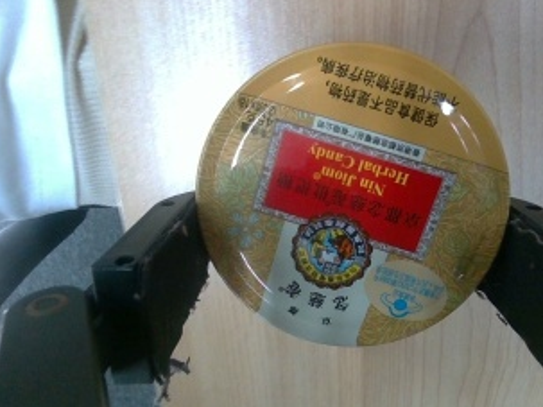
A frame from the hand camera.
What's the camera depth reading for point (183, 284)? [mm]
=> 84 millimeters
Less than 79 millimeters from the camera: is that where point (373, 393) is?
=> No
Depth of the round gold candy tin located at (353, 192) from the viewer? [mm]
Not visible? Then just say "not visible".
=> 81 millimeters
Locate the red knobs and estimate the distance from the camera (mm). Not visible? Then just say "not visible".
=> not visible
